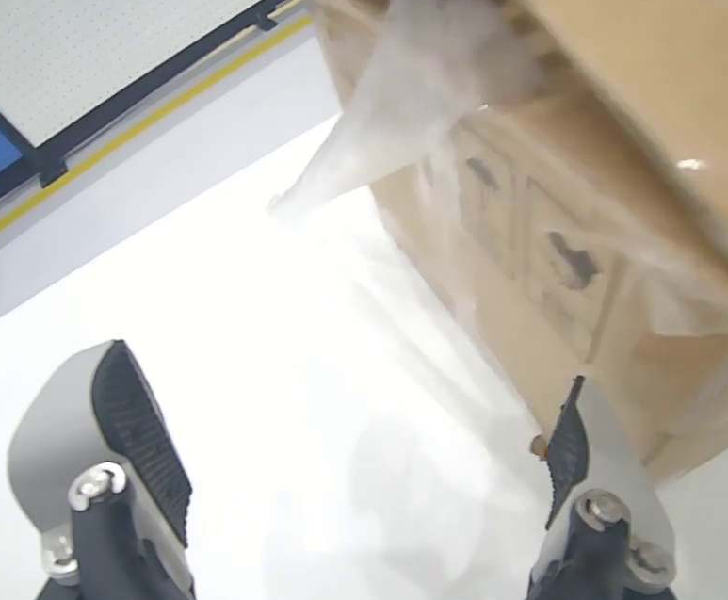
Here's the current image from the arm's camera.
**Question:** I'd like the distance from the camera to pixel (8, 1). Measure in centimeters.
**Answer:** About 162.5 centimetres.

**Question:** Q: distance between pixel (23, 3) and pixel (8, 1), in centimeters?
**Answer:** About 4.9 centimetres.

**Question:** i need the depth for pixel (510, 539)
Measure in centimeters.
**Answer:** About 19.6 centimetres.

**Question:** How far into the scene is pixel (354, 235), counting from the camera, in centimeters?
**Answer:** About 34.0 centimetres.

